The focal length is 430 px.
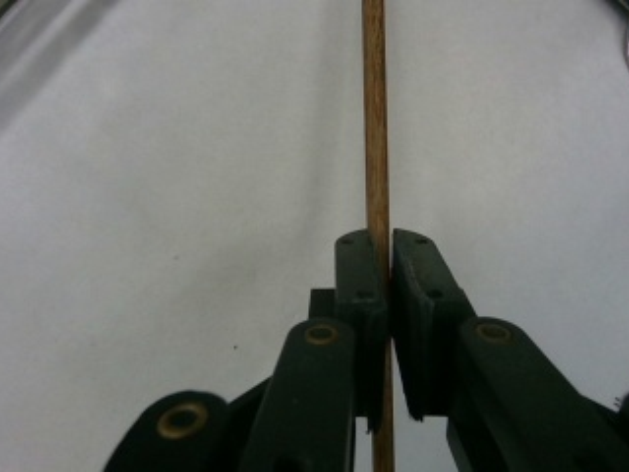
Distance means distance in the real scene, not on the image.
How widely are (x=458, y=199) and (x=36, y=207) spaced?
0.137m

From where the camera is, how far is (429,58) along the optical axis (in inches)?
5.70

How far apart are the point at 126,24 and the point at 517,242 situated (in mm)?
151

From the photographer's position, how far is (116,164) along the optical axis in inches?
5.63

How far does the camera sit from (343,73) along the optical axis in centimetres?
14.5

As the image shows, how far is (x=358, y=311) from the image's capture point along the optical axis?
72 millimetres

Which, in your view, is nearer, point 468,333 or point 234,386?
point 468,333

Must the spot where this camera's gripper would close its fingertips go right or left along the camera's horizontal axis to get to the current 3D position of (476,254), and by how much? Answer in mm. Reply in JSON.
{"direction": "right", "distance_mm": 36}

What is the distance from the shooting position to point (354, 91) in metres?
0.144

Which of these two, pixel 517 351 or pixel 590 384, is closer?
pixel 517 351

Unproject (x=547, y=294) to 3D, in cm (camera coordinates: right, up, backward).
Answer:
(7.7, -1.9, -13.6)

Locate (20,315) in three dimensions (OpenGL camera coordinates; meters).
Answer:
(-0.091, -0.025, -0.138)

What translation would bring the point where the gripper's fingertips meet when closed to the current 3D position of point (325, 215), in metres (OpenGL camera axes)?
(-0.014, 0.014, -0.027)

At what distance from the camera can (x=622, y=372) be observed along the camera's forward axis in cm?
13.3

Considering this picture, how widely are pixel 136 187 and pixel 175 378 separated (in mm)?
62

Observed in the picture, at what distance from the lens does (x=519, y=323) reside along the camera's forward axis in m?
0.135

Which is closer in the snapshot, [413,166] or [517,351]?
[517,351]

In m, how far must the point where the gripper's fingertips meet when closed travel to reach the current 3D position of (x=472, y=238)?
0.043

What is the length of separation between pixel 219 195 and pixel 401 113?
67 mm

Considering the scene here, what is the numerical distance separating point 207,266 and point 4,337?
0.065 meters

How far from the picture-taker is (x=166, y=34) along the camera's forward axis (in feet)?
0.483

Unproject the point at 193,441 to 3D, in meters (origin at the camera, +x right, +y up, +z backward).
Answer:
(-0.014, -0.024, -0.051)

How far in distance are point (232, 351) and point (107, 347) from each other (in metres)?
0.039

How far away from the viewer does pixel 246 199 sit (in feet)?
0.462

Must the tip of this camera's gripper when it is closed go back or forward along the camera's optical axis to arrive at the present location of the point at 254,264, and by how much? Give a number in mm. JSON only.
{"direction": "forward", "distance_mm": 26}
